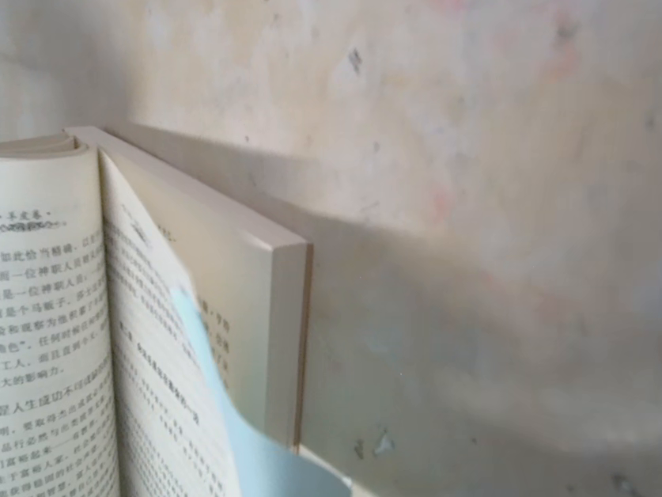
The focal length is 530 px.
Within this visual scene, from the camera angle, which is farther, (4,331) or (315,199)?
(4,331)

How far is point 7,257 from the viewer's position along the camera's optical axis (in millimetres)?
169

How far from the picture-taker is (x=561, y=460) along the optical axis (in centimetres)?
7.9

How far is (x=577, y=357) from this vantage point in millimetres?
74

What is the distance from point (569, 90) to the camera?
6.9 centimetres

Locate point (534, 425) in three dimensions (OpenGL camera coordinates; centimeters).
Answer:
(3.0, -2.5, -8.1)

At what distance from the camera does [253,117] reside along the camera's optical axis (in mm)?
122

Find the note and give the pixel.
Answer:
[289, 495]

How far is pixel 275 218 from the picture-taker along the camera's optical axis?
0.400ft

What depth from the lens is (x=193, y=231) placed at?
0.138 m

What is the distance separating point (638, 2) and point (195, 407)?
141 mm

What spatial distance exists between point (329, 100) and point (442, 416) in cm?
5.8

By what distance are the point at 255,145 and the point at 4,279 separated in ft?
0.353

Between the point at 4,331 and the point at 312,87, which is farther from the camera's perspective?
the point at 4,331

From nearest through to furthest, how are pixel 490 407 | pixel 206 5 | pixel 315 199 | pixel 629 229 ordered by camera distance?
pixel 629 229, pixel 490 407, pixel 315 199, pixel 206 5

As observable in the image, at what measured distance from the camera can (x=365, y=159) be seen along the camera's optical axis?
9.8 cm

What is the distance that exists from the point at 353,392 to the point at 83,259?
123mm

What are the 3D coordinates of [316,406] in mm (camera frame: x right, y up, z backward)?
(-4, -34, -123)
